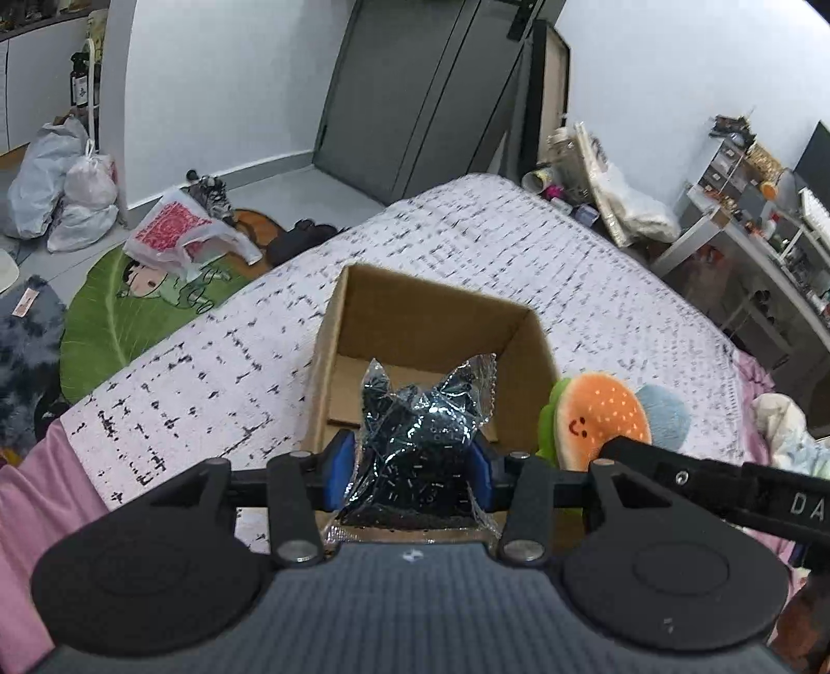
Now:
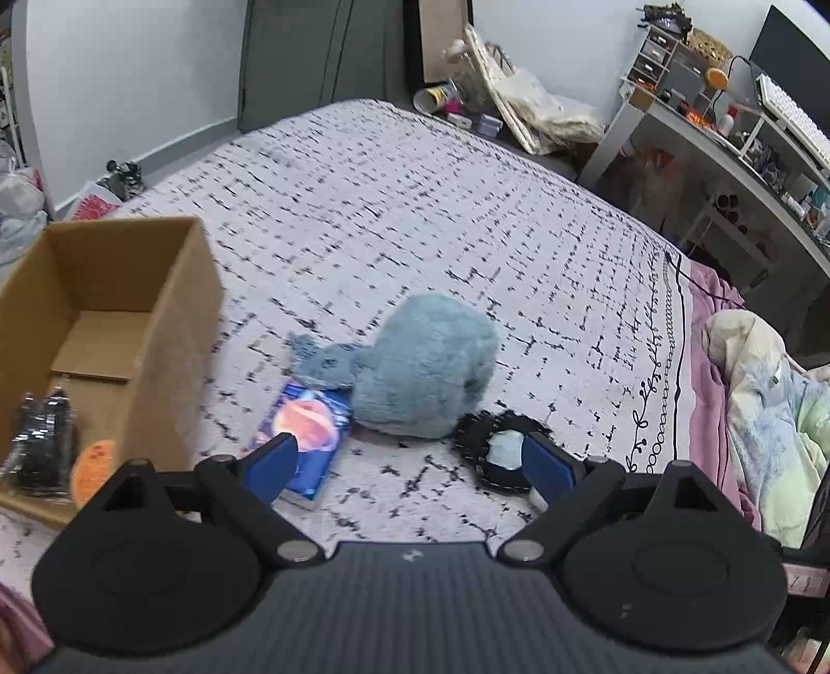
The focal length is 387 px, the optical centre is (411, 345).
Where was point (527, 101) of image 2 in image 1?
[621, 198]
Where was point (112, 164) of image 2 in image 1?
[192, 173]
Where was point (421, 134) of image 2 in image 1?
[554, 224]
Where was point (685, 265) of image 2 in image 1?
[735, 355]
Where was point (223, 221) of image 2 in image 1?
hidden
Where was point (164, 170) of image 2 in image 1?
[241, 191]
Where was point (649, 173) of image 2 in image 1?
[702, 267]
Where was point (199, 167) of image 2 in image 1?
[398, 223]
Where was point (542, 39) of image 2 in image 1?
[626, 134]
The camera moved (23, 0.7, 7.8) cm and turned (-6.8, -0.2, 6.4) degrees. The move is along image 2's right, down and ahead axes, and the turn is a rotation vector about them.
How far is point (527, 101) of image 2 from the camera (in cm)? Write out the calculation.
Same point in image 1: (621, 198)
Lens distortion: too large to triangulate
Depth ~ 70.0 cm
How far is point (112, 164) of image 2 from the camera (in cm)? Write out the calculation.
Same point in image 1: (192, 173)
Lens distortion: too large to triangulate
Depth ~ 92.4 cm
